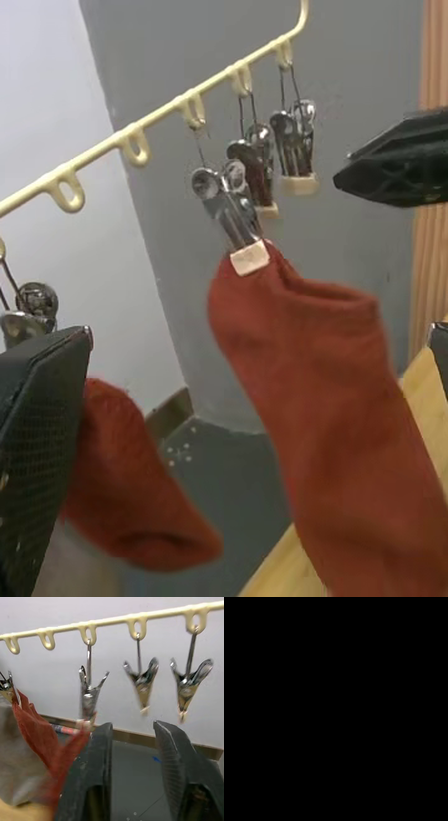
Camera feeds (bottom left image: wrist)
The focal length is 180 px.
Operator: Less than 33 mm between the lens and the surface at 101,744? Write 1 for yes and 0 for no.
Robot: 0
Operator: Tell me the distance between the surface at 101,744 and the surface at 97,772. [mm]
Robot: 14
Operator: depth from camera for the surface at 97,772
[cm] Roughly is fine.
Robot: 6
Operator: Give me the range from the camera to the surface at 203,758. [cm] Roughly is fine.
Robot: 7
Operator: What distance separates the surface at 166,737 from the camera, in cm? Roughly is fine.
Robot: 8
